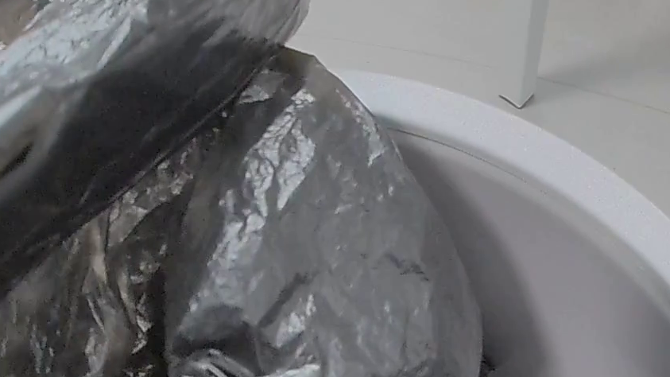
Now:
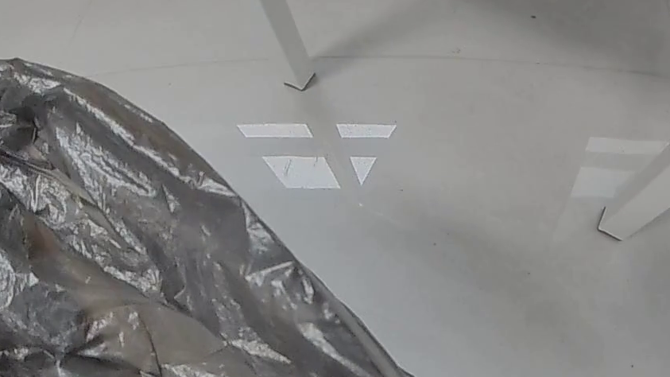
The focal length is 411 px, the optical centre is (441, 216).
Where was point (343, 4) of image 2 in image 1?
[566, 28]
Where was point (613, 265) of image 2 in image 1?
out of view
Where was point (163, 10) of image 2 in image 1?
out of view
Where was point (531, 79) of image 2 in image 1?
out of view
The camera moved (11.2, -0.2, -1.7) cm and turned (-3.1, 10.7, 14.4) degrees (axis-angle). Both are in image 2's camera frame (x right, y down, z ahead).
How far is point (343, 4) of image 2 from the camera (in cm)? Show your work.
In image 1: (566, 28)
Lens distortion: too large to triangulate
Depth by eye ~ 42.8 cm
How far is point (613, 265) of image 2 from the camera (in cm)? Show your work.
In image 1: out of view, so can't triangulate
Depth by eye ~ 34.1 cm
